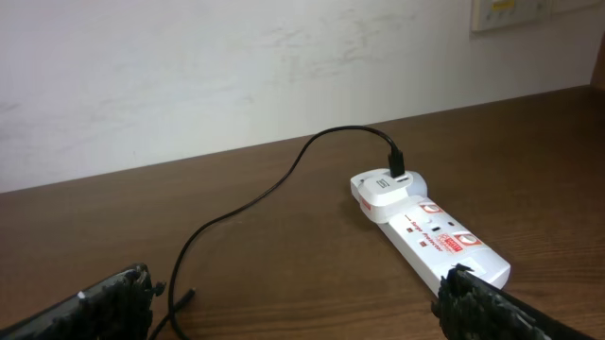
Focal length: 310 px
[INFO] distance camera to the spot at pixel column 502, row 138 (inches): 19.0
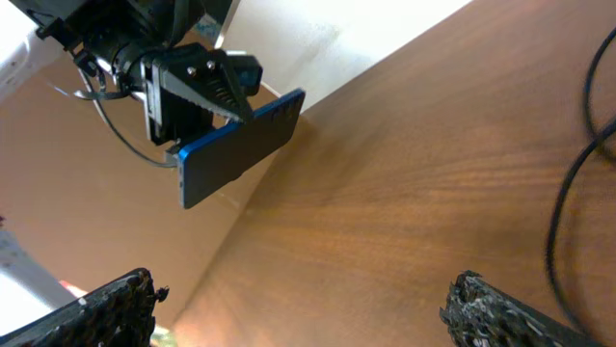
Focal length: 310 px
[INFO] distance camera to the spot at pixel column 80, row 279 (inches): 31.3
